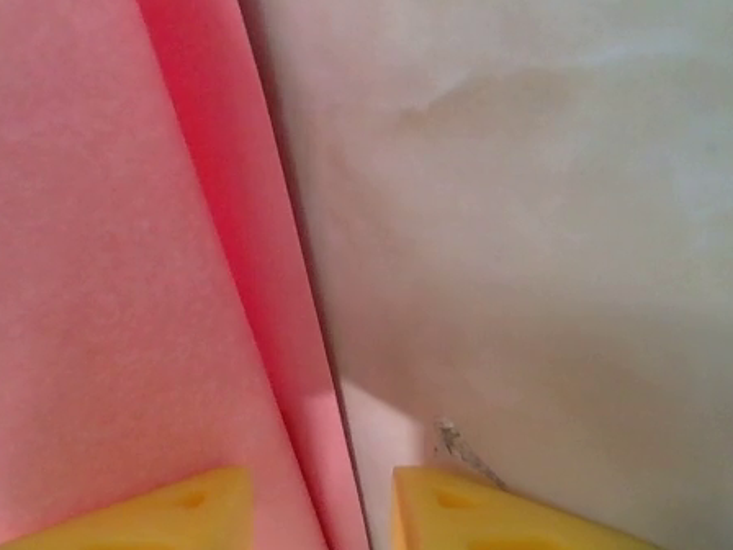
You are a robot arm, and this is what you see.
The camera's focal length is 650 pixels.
the spot at pixel x=20, y=126 depth (from camera):
0.067 meters
distance camera to the spot at pixel x=292, y=316:
0.097 meters
camera depth of the spot at pixel x=167, y=485:
0.090 meters
depth of the spot at pixel x=416, y=108:
0.067 meters
